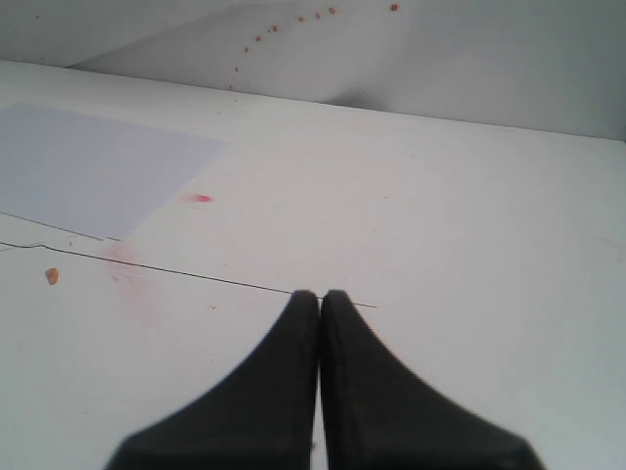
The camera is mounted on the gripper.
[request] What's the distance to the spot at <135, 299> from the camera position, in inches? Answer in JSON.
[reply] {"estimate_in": 14.6}
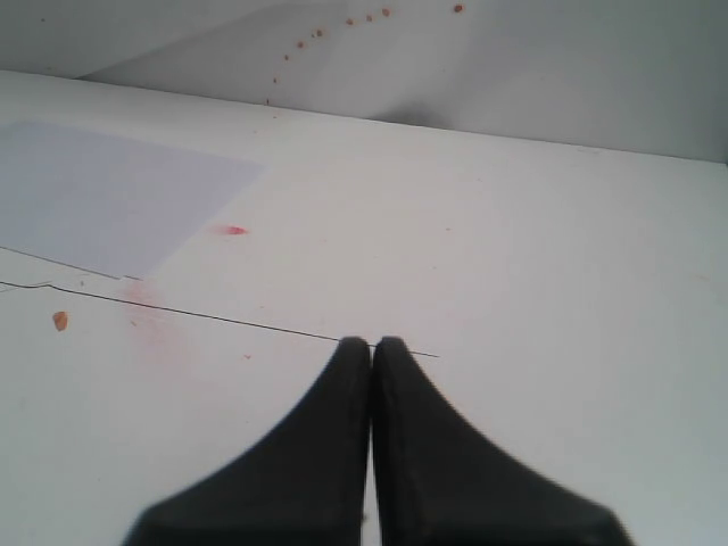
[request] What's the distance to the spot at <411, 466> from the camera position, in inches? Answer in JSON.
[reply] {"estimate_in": 2.7}
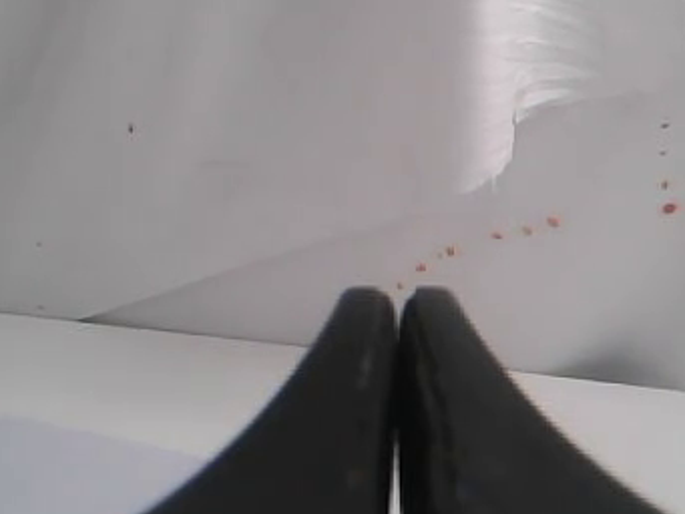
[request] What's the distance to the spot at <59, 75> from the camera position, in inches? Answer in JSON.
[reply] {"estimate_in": 31.4}
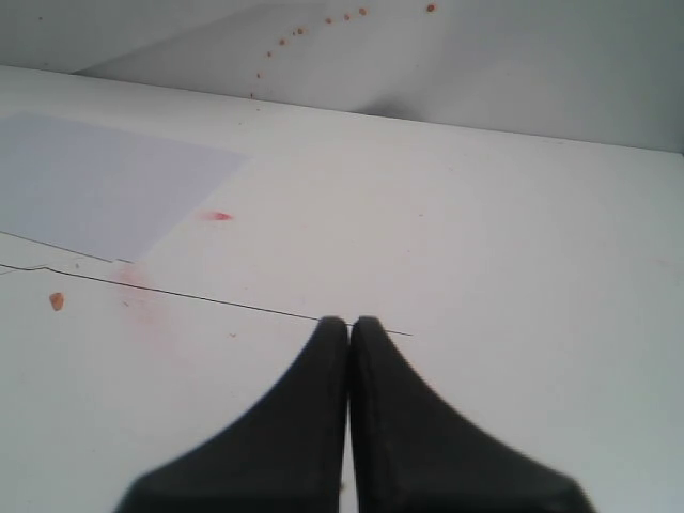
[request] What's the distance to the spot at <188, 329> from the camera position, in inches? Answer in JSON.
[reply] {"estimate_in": 14.6}
